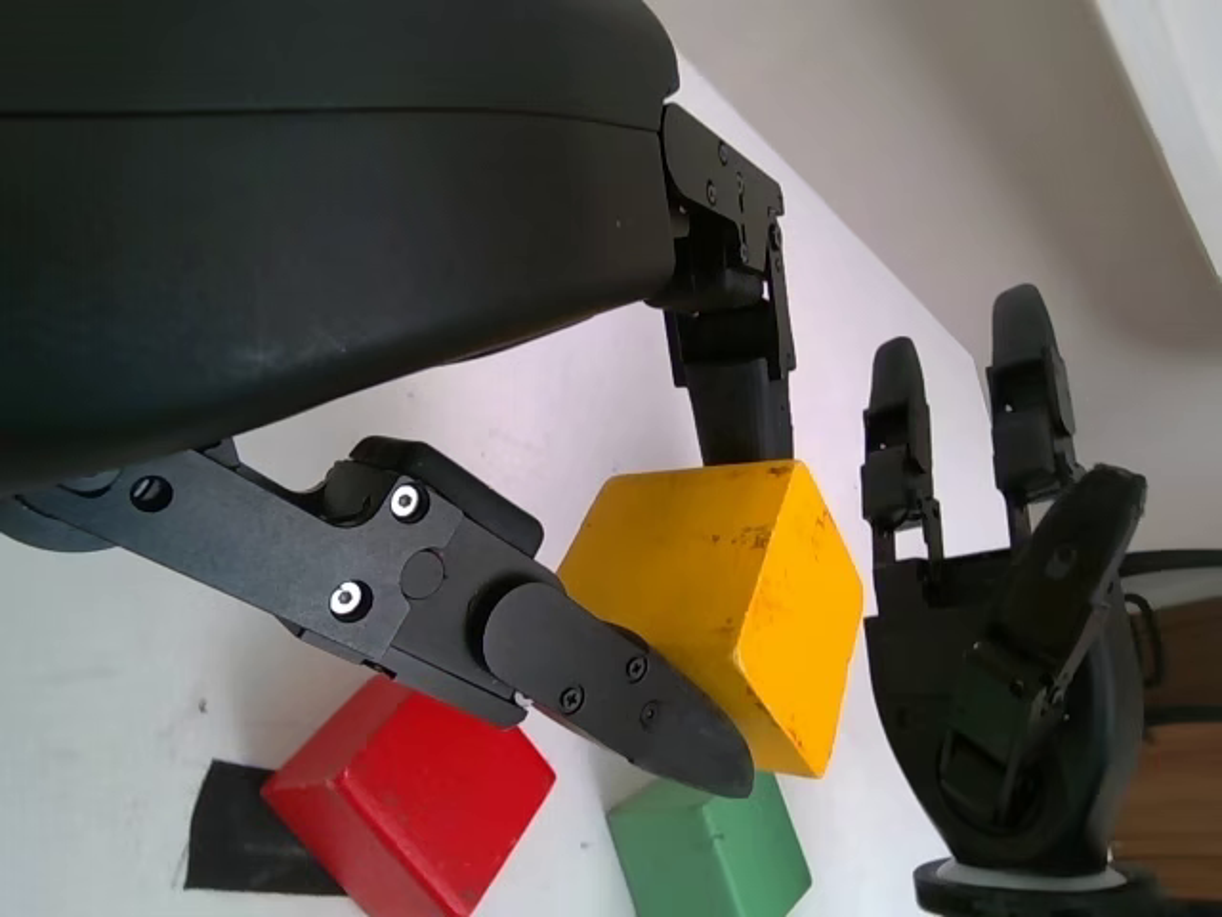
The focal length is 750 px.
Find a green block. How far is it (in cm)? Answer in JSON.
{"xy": [701, 854], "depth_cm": 23.9}
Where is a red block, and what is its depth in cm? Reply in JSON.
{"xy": [413, 797], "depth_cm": 17.3}
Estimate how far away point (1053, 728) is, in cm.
22.8
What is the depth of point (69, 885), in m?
0.160
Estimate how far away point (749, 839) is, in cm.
24.7
